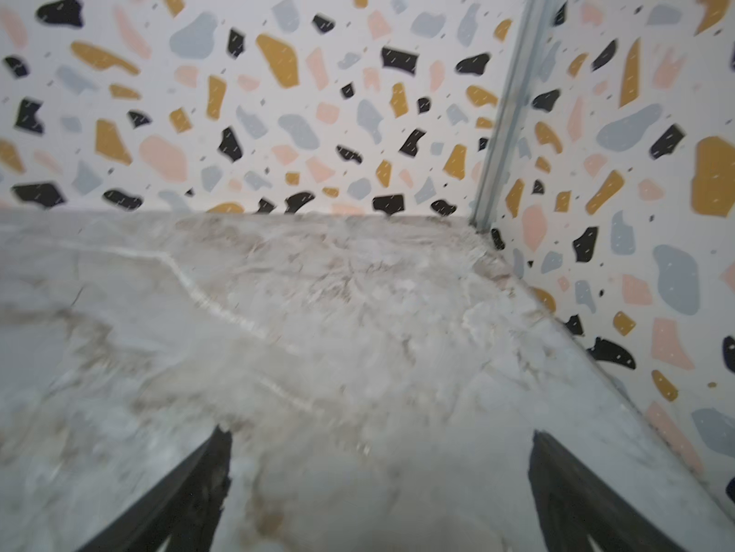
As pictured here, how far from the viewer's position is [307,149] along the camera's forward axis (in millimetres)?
467

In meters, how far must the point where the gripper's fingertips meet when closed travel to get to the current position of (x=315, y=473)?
0.120

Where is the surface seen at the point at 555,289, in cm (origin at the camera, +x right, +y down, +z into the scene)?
(25.4, 1.7, 40.5)

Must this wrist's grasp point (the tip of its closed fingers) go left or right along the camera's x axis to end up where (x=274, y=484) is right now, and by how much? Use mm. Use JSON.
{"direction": "left", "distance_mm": 57}

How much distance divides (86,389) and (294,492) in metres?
0.166

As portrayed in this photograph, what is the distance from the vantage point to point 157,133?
0.431m

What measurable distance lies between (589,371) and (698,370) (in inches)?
3.40

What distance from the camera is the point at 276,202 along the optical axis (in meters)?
0.501

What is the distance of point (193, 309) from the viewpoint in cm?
29.4

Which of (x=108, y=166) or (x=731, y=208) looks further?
(x=108, y=166)

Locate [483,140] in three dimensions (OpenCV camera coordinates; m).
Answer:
(0.189, -0.206, 0.493)

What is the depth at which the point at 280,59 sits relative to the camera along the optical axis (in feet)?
1.330

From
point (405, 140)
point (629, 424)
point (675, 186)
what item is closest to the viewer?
point (629, 424)

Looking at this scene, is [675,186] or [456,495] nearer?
[456,495]

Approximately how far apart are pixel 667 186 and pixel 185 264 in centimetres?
49.1

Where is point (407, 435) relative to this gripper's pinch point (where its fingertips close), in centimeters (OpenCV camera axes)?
(2.5, 5.3, 11.8)

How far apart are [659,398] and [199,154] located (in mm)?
608

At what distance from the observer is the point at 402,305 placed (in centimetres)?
32.0

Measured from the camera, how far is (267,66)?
0.407 metres

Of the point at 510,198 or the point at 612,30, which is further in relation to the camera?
the point at 510,198

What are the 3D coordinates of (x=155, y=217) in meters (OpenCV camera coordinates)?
(-0.285, -0.074, 0.430)

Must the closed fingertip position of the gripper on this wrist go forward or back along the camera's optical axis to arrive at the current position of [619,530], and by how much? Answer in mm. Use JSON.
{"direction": "back", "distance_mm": 36}

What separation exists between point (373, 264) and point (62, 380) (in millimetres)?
281

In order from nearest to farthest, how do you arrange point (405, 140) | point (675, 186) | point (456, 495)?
point (456, 495)
point (675, 186)
point (405, 140)

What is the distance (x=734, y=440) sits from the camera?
23.0cm

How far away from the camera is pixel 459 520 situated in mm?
176

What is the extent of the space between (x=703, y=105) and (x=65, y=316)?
1.872 feet
